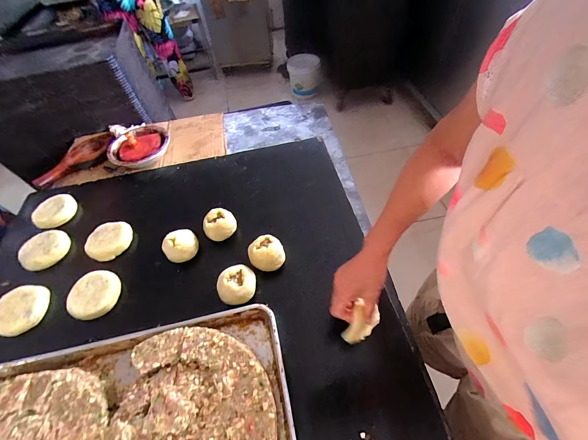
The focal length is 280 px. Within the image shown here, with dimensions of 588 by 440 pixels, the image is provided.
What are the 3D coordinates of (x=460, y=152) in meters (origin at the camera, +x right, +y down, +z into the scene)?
(0.233, -0.094, 0.386)

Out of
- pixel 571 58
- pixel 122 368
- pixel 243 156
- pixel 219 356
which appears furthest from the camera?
pixel 243 156

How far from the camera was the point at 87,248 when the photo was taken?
0.671 metres

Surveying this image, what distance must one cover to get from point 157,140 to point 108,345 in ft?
2.007

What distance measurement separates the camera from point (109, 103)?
0.966 meters

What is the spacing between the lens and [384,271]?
441mm

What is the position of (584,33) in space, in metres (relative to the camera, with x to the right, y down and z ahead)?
(0.183, -0.118, 0.174)

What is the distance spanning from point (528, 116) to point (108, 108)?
118.3 centimetres

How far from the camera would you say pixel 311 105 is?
1050 mm

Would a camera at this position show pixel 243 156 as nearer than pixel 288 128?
Yes

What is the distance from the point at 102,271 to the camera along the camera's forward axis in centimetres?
62.1

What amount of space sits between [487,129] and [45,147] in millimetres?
1382

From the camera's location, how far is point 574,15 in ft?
0.577

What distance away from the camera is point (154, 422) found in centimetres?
37.6

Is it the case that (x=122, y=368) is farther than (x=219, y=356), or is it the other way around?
(x=122, y=368)

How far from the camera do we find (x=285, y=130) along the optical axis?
95.4 centimetres

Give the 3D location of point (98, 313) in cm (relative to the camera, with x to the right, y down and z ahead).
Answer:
(-40.6, 19.3, 57.2)

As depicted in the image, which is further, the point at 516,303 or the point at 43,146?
the point at 43,146

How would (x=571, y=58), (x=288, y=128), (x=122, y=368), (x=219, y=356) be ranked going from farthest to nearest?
(x=288, y=128), (x=122, y=368), (x=219, y=356), (x=571, y=58)

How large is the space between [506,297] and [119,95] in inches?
45.85

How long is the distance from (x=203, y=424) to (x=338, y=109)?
213.4 cm

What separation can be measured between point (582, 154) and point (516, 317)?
0.469 feet

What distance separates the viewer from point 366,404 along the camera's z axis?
0.573 m
